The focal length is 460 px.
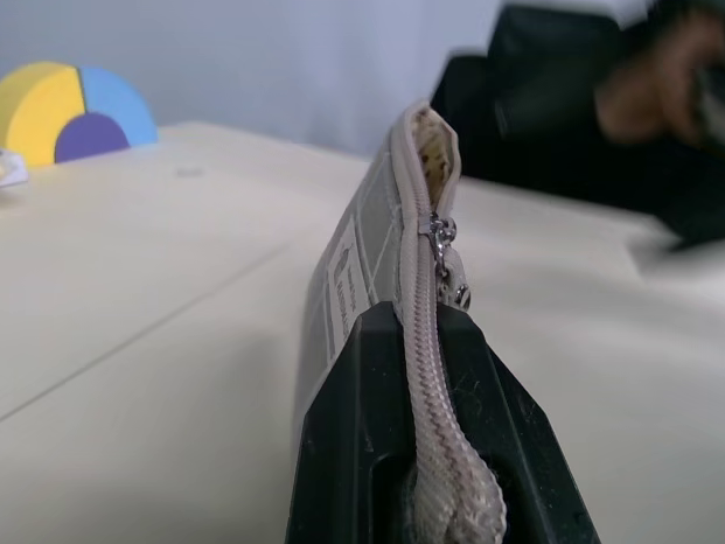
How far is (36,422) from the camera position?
0.654 ft

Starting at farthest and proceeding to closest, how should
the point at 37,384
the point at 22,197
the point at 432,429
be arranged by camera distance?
the point at 22,197 > the point at 37,384 > the point at 432,429

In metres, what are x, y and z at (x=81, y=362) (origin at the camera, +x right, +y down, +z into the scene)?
(-0.144, 0.046, 0.234)

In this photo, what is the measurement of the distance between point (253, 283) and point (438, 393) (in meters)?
0.278

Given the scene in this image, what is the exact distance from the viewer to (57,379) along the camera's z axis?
22.2 cm

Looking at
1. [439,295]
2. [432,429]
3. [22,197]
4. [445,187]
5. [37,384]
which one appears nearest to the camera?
[432,429]

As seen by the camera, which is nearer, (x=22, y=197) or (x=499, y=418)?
(x=499, y=418)

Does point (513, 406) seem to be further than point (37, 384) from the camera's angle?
No

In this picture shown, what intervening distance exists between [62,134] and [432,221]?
555 mm

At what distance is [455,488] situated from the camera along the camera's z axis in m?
0.053

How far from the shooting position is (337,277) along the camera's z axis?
5.40 inches

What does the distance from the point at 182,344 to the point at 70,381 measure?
0.055 meters

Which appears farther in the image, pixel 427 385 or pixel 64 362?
pixel 64 362

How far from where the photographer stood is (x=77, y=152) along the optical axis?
1.727 ft

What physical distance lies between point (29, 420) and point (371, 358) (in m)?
0.204

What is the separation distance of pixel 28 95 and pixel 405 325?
562 millimetres

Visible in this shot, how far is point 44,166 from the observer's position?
19.49 inches

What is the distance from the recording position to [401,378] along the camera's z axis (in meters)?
0.065

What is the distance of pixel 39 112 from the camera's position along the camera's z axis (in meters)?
0.481

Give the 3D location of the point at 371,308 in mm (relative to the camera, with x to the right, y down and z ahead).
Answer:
(2, 6, 80)

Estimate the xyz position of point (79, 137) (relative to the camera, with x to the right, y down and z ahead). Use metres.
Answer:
(-0.323, -0.154, 0.524)

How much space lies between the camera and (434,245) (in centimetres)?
8.8

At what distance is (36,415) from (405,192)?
0.199 meters
